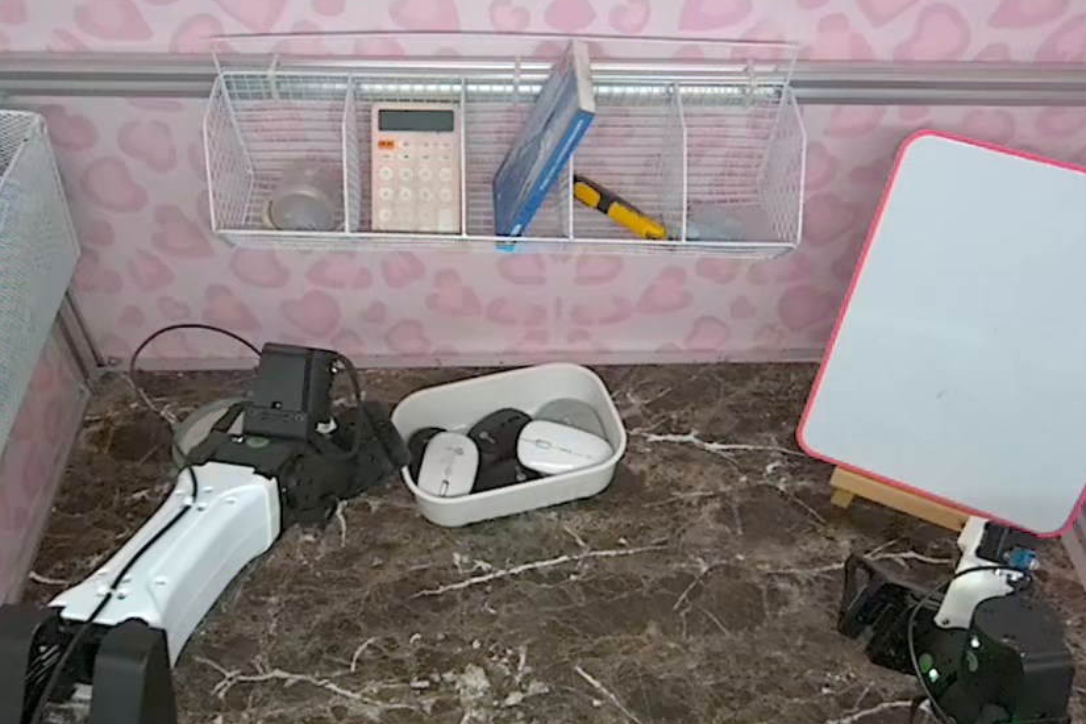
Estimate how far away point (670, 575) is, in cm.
103.5
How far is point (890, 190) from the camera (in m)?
0.944
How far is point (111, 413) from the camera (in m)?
1.193
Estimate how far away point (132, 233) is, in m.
1.131
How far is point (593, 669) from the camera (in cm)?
97.0
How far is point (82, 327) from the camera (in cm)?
122.0
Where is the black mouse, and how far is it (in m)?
(495, 435), 1.114 m
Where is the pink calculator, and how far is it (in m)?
(415, 144), 0.962 m
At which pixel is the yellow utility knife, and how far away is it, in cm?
(616, 209), 99.6 cm
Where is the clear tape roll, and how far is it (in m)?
(295, 207), 0.996 m
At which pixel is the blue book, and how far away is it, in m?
(546, 141), 0.907 m
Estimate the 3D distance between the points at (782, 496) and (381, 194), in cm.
54.6
